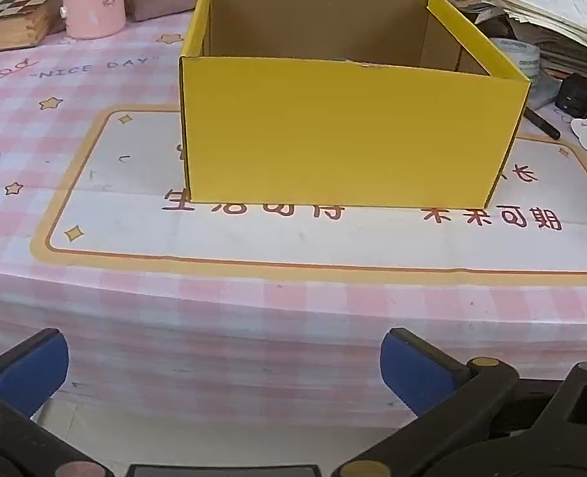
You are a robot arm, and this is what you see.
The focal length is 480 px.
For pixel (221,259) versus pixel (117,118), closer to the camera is pixel (221,259).
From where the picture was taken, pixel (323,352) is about 32.1 cm away.
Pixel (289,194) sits 36.1 cm from the camera.
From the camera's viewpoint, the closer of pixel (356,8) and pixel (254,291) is pixel (254,291).
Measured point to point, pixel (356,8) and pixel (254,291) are 32.6 cm apart.
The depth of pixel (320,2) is 45.6 cm.
